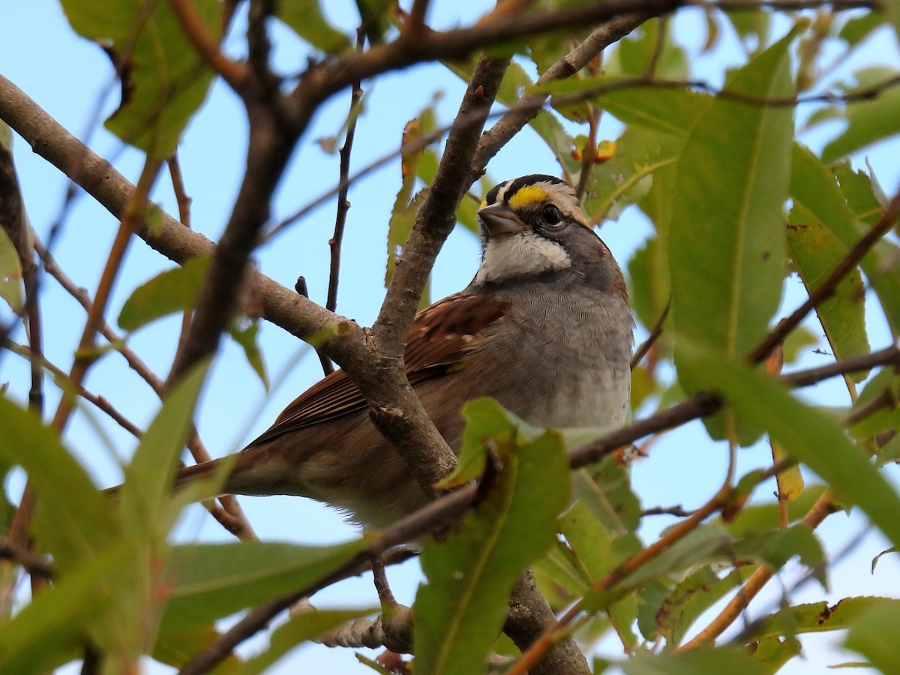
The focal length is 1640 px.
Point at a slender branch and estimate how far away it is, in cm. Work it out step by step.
Location: (413, 277)
Edges: (417, 478), (485, 58)
Apparent size = sqrt((485 - 417)^2 + (478 - 58)^2) = 425 px
Physical size: about 11.6 cm
Distance = focal length * physical size / apparent size = 1640 * 11.6 / 425 = 44.8 cm
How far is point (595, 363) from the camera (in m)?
0.61
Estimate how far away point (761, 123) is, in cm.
32.2
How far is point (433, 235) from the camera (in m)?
0.45
